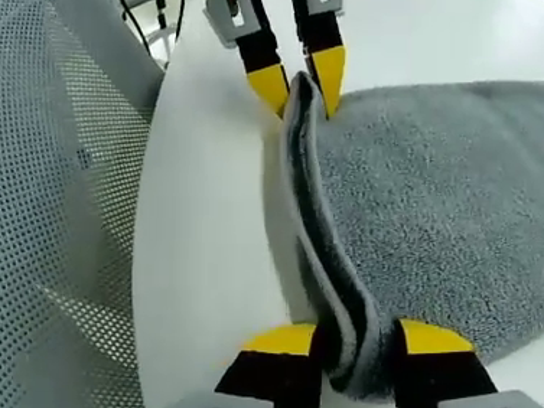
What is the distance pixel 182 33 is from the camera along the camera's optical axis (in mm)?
301

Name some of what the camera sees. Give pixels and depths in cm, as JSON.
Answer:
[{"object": "towel", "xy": [492, 205], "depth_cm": 13.1}]

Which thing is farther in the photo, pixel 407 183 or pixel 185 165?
pixel 185 165

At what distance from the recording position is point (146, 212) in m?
0.167

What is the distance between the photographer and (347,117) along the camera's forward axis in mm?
179

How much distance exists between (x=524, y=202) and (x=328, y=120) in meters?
0.129

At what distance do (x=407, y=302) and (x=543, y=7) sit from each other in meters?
0.921

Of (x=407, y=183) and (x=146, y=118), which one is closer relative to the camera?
(x=407, y=183)

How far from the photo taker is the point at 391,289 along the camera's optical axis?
0.118 m

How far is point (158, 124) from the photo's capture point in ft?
0.687

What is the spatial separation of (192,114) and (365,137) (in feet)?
0.406

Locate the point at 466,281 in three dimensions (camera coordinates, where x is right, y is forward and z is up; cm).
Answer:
(8.4, 11.3, -3.7)

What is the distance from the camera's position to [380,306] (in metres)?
0.115

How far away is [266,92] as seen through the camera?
17.0 centimetres

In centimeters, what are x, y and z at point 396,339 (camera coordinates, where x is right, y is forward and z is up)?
(4.2, 9.7, -5.0)

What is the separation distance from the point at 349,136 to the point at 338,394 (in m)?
0.136

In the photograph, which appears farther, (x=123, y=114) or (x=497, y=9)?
(x=497, y=9)

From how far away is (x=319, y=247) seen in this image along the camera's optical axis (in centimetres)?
13.2
